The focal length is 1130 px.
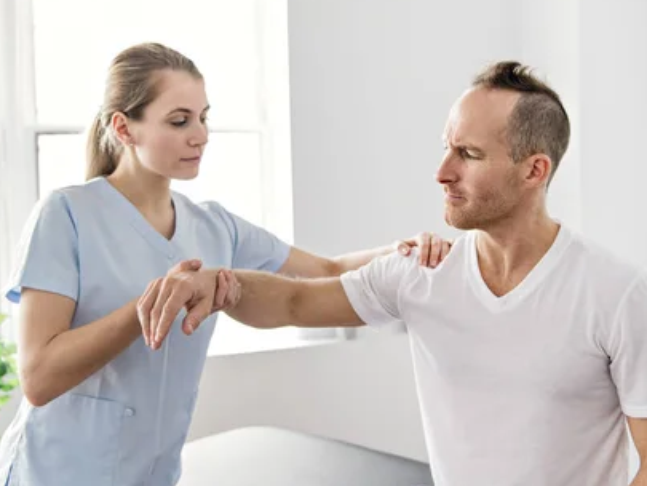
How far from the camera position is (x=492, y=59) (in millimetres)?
3702

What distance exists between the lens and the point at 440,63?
3640mm

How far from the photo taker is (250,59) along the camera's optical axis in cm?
368

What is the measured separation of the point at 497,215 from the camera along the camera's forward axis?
1802 millimetres

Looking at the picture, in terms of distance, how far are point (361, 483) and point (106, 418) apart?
780 millimetres

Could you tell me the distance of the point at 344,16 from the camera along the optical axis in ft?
11.5

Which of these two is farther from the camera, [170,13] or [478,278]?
[170,13]

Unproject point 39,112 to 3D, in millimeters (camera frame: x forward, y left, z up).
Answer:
(3436, 858, 393)

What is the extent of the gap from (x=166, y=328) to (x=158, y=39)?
6.68ft

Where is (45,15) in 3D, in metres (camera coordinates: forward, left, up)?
(3.41, 0.83, 0.68)

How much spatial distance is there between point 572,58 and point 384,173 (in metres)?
0.69

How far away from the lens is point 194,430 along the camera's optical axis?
3386 millimetres

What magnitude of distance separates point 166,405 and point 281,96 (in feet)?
5.75

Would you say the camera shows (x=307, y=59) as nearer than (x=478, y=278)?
No

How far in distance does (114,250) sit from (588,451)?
0.86 m

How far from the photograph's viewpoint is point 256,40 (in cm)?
367

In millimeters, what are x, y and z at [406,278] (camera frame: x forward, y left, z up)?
(1931, -143, -62)

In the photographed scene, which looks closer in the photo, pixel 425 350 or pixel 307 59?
pixel 425 350

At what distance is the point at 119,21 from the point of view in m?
3.50

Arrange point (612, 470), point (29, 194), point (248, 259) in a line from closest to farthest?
1. point (612, 470)
2. point (248, 259)
3. point (29, 194)

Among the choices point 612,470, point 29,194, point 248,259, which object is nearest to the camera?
point 612,470

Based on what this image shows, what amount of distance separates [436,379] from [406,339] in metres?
1.81

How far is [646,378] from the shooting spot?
165 cm
